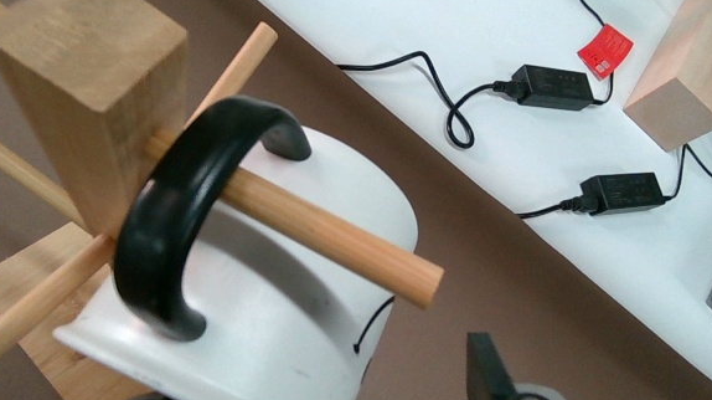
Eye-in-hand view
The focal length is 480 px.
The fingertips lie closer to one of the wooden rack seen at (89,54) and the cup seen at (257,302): the cup.
